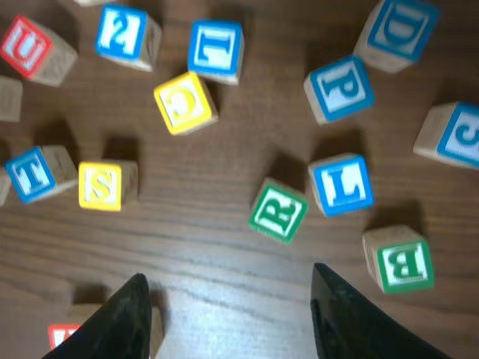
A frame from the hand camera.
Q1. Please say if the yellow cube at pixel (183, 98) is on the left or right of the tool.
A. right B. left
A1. B.

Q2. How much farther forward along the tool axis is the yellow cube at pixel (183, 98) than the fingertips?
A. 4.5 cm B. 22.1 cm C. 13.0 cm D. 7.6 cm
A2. C.

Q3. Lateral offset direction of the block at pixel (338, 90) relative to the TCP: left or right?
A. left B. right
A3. B.

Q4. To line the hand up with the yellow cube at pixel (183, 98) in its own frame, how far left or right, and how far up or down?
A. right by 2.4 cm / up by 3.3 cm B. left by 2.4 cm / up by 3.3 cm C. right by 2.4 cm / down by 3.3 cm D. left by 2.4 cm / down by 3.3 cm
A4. B.

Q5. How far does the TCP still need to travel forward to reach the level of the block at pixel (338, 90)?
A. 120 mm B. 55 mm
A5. A.

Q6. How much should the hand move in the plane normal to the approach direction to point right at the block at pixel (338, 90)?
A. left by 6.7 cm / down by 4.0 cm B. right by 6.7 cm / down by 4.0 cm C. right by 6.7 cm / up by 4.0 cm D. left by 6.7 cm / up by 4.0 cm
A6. C.

